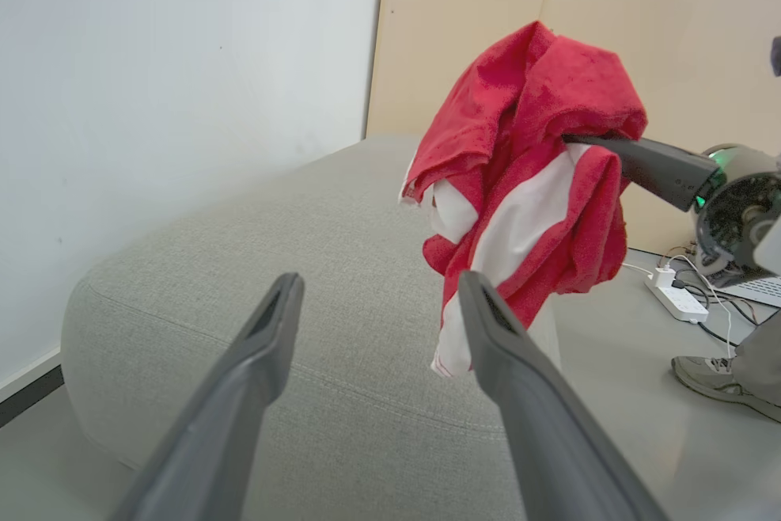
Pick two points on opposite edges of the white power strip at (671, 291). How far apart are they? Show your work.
True size ≈ 18.5 cm
Edge pixels: (654, 270), (697, 323)
Size in pixels = √((697 - 654)² + (323 - 270)²) = 68 px
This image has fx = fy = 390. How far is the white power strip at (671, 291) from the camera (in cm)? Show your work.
Distance from the camera = focal length × true size / size in pixels = 390 × 18.5 / 68 = 106.1 cm
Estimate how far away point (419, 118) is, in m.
1.46
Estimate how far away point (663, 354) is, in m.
0.91
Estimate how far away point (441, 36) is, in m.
1.33
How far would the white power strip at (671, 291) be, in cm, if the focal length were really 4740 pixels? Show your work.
Distance from the camera = focal length × true size / size in pixels = 4740 × 18.5 / 68 = 1289.6 cm
